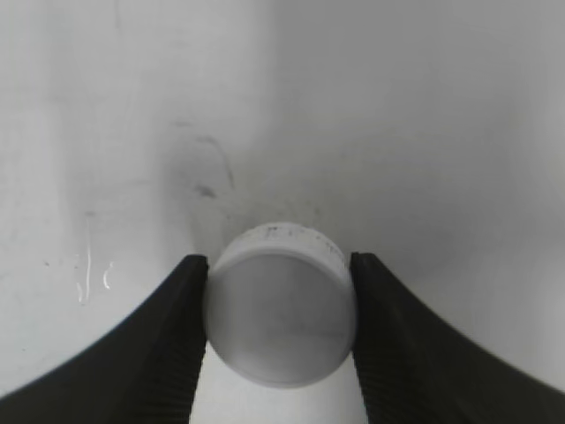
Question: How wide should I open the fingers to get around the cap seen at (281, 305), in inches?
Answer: 1.4 inches

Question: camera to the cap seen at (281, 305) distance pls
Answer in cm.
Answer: 10.6 centimeters

